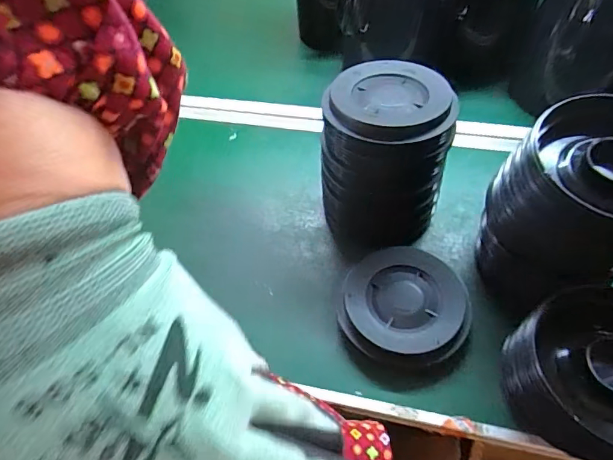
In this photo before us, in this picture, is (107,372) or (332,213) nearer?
(107,372)

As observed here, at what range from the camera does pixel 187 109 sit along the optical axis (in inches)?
25.04

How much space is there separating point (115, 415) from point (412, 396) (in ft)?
1.062

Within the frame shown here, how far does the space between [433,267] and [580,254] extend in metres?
0.123

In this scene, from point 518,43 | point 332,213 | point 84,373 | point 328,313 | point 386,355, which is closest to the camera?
point 84,373

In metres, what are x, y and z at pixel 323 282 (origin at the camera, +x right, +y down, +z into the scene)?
(0.018, 0.054, 0.463)

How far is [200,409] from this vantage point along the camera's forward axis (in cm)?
12.6

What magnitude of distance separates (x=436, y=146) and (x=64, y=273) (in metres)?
0.336

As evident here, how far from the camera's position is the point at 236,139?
595 millimetres

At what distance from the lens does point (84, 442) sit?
0.360 ft

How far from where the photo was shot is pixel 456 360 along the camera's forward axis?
405 mm

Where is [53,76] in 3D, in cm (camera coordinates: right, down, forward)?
(-7.6, -4.6, 13.5)

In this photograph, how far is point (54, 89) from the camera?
0.451ft

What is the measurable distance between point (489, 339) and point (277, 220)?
25.2 cm

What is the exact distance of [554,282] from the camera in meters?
0.391

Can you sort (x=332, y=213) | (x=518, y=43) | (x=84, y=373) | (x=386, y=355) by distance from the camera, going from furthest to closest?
(x=518, y=43) → (x=332, y=213) → (x=386, y=355) → (x=84, y=373)

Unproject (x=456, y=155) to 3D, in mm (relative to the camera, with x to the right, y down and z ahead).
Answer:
(181, -91, 542)

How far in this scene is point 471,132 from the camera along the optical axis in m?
0.568

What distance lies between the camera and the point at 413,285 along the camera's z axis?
0.431 metres

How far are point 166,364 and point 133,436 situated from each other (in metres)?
0.020

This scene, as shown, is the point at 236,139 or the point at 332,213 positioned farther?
the point at 236,139

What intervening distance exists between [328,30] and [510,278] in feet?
1.790

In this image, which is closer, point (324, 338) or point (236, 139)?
point (324, 338)
